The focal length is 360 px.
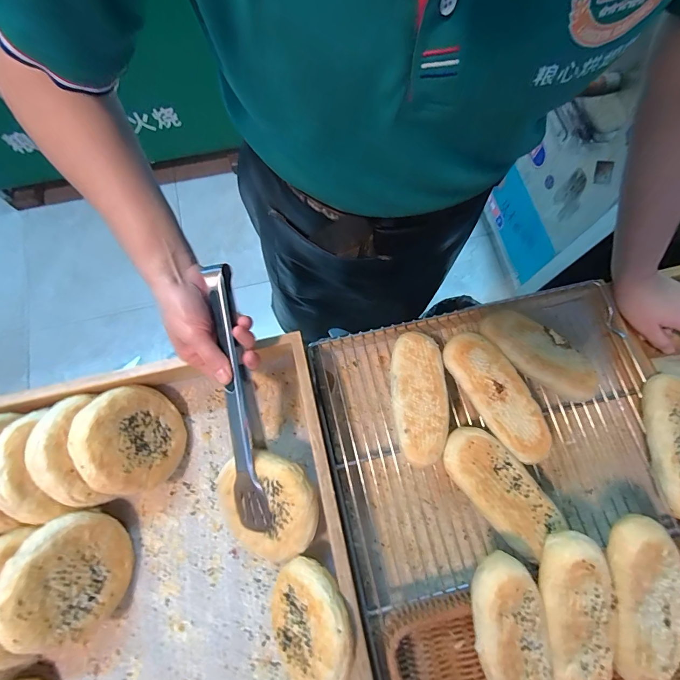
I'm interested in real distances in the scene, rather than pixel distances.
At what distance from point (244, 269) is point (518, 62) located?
4.730 ft

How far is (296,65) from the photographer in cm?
20.1

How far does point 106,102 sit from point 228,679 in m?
0.579

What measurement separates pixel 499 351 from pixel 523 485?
0.147m

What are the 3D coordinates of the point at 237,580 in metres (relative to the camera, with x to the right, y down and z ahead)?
(-0.119, 0.280, 0.420)

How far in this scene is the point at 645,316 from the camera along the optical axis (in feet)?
1.522

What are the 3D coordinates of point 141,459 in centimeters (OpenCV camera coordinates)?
(-21.9, 13.3, 40.0)

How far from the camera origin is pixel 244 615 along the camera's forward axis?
0.411 meters

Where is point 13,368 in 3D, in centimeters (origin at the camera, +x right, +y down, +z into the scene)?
(-122.7, 10.8, 135.8)

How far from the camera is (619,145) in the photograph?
2.574 ft

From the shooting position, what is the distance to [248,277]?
1554mm

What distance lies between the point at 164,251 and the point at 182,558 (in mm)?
352

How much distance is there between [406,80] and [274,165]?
0.621 ft

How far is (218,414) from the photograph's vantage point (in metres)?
0.474

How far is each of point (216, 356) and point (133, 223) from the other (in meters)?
0.138

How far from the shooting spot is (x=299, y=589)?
0.353m

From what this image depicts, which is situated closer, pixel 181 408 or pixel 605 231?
pixel 181 408

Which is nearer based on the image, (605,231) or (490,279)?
(605,231)

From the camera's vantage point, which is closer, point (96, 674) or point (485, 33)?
point (485, 33)

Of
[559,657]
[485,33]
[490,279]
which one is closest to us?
[485,33]

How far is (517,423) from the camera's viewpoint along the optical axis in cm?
40.1

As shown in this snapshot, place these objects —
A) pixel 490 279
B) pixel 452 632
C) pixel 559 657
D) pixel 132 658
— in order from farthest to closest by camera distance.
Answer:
pixel 490 279, pixel 132 658, pixel 452 632, pixel 559 657

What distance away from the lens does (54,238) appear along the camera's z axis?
1.481 meters
